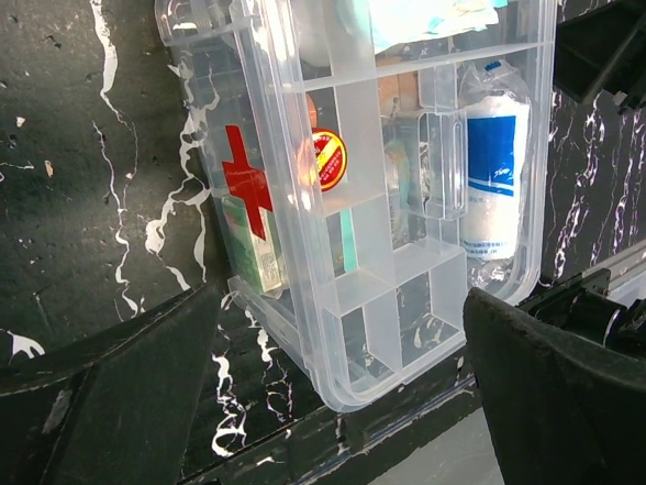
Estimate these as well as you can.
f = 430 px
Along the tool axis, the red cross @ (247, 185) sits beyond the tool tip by 7.0 centimeters.
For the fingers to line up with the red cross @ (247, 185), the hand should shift 4.4 centimeters left.
